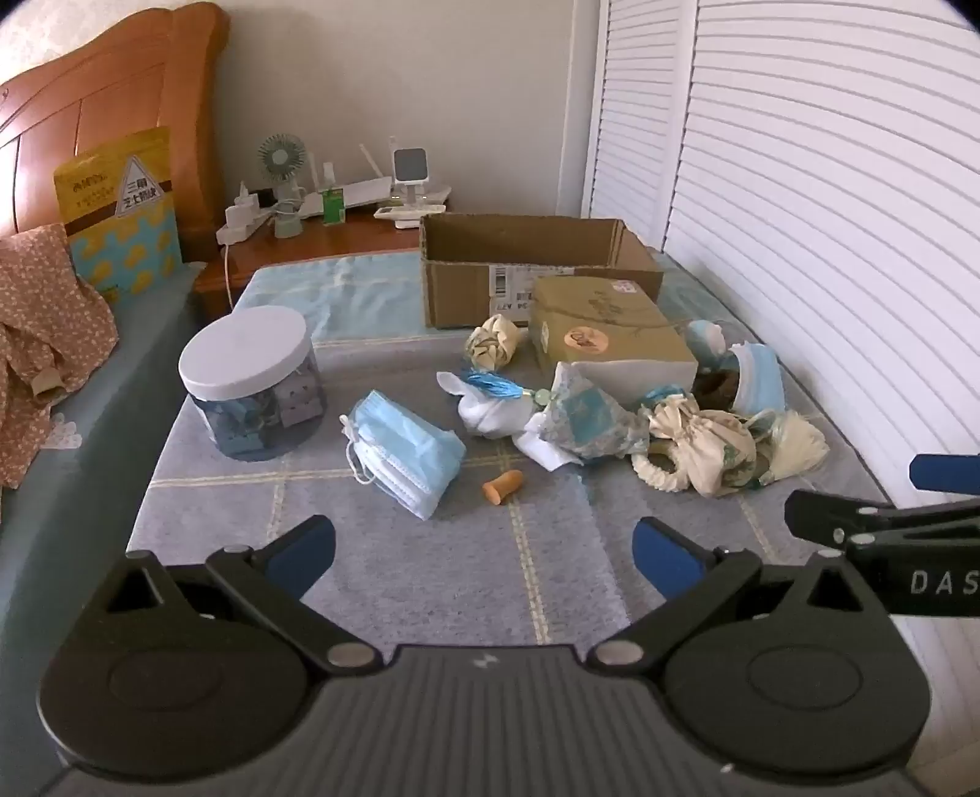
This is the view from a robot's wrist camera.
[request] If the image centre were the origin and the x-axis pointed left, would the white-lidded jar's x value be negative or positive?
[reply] positive
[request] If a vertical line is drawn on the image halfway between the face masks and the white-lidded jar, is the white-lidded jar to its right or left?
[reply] left
